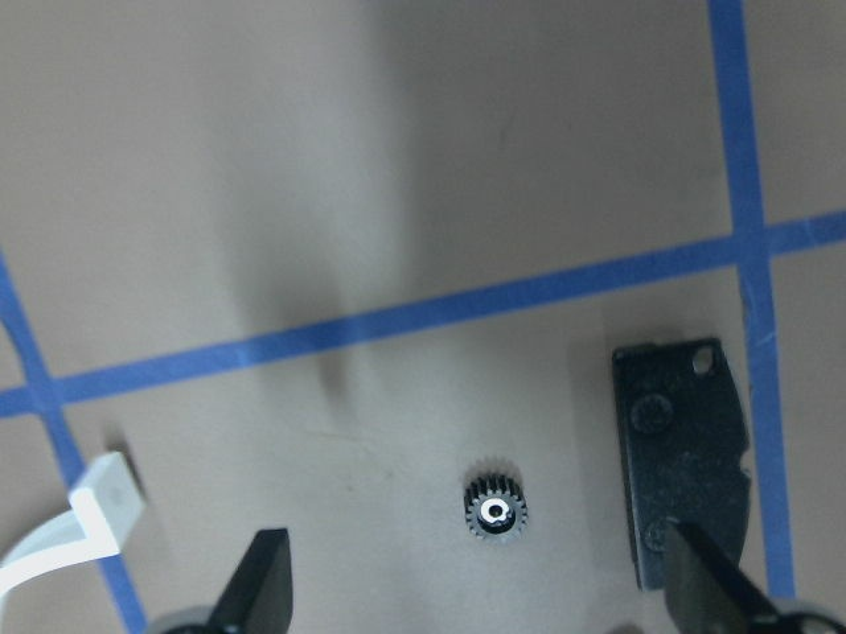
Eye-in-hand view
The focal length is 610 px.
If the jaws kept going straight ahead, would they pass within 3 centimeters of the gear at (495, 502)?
yes
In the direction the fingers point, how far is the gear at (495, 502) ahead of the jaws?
2.3 inches
